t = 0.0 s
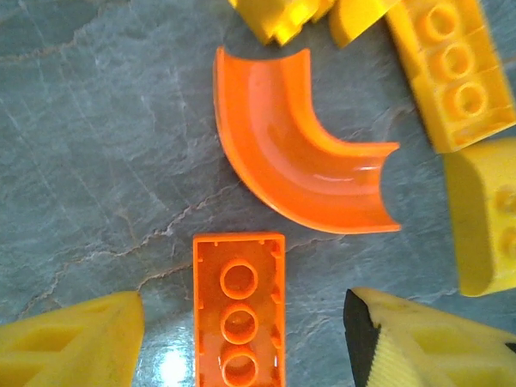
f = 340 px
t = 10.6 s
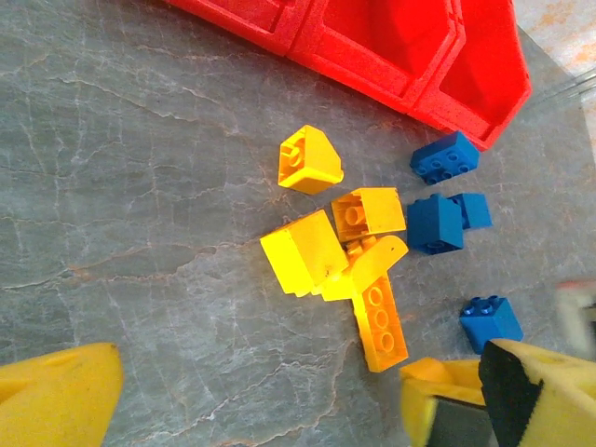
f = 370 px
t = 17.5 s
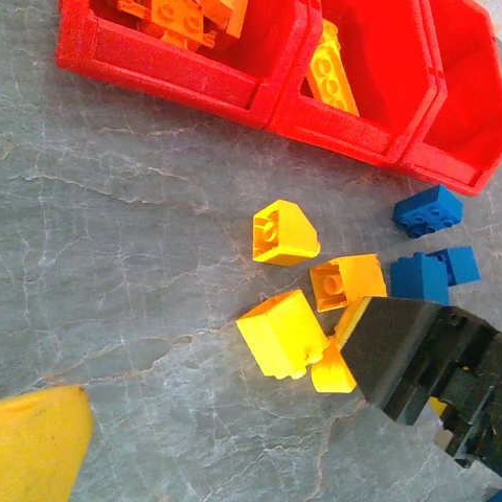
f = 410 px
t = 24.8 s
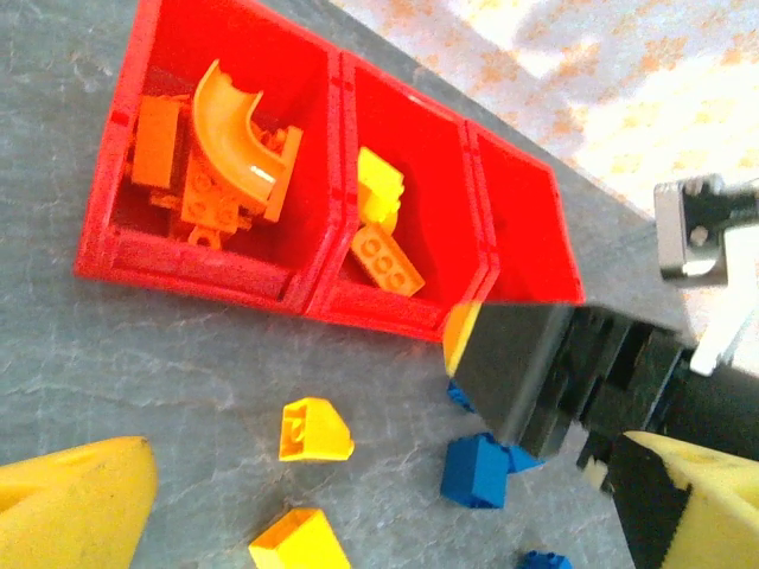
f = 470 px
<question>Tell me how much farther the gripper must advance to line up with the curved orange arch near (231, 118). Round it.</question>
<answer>To be level with the curved orange arch near (231, 118), the gripper must still advance 21 cm.</answer>
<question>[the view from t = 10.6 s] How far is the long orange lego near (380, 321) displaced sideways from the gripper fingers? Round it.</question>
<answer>The lateral shift required before the jaws line up with the long orange lego near (380, 321) is 6 cm to the right.</answer>
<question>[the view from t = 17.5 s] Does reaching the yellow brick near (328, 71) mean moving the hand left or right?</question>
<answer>Horizontally, the yellow brick near (328, 71) is offset from the gripper to the right.</answer>
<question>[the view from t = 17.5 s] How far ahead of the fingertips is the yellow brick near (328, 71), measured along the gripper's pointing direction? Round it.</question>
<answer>Depth-wise, along the approach, the yellow brick near (328, 71) lies in front of the fingers by 28 cm.</answer>
